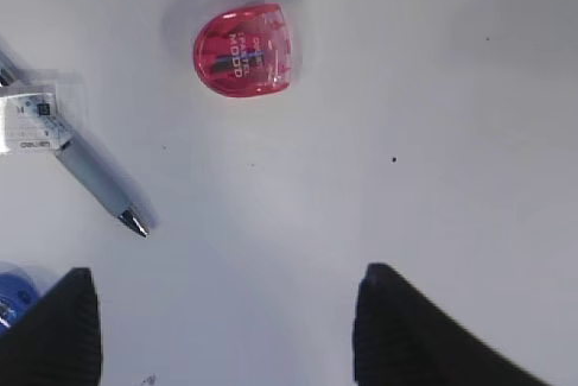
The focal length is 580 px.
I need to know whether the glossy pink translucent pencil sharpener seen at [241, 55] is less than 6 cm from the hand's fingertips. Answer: nope
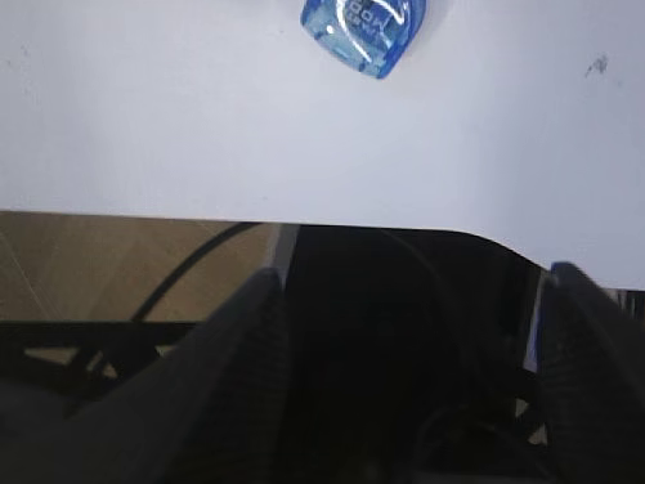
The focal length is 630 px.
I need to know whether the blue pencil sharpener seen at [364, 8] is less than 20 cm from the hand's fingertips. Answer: yep
